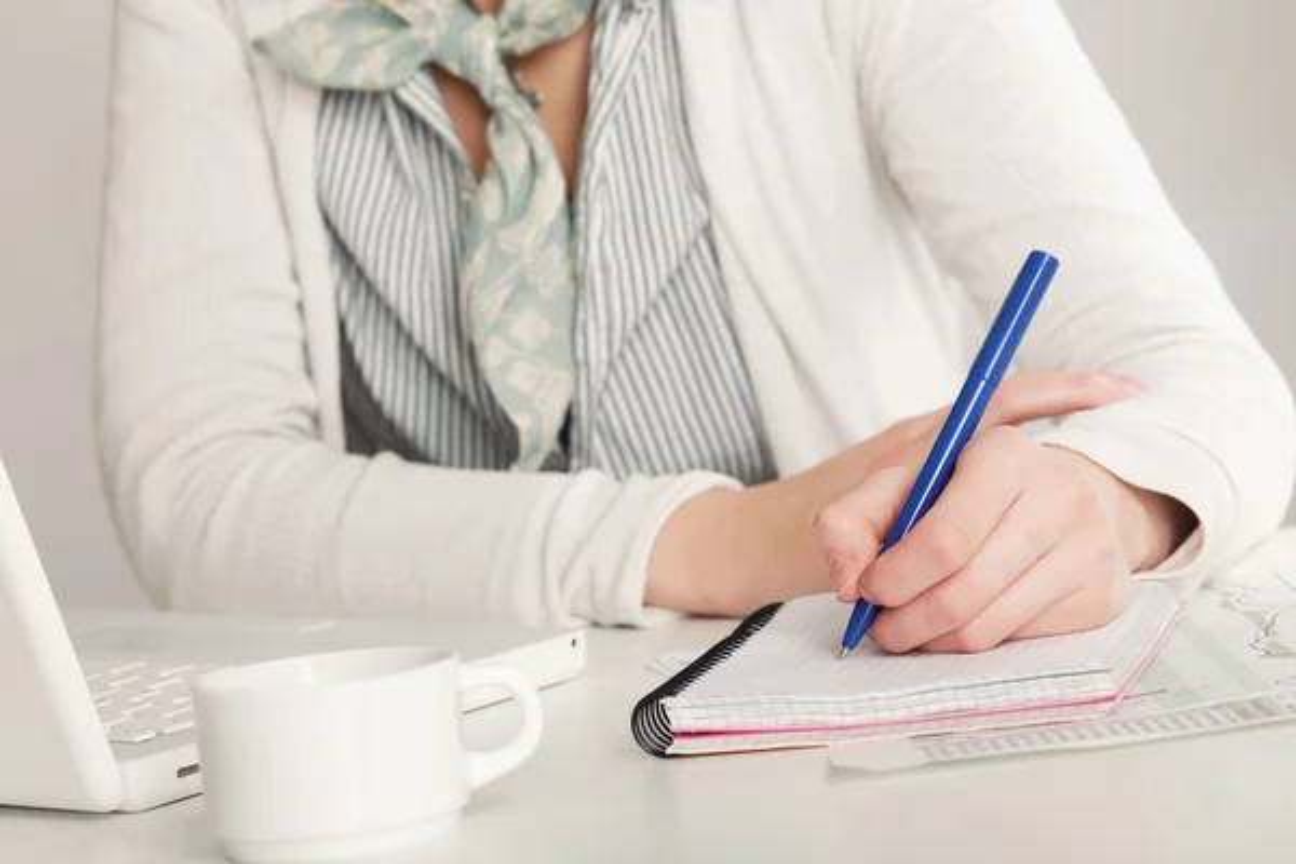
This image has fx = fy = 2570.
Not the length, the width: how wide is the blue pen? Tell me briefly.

The width of the blue pen is 0.9 cm.

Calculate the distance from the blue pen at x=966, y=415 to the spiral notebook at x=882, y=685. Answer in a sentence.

The distance of the blue pen at x=966, y=415 from the spiral notebook at x=882, y=685 is about 10.4 cm.

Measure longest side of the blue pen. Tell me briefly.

The estimated length of the blue pen is 14.7 cm.

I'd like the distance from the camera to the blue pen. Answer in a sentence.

As far as I can tell, the blue pen is 83.5 cm from the camera.

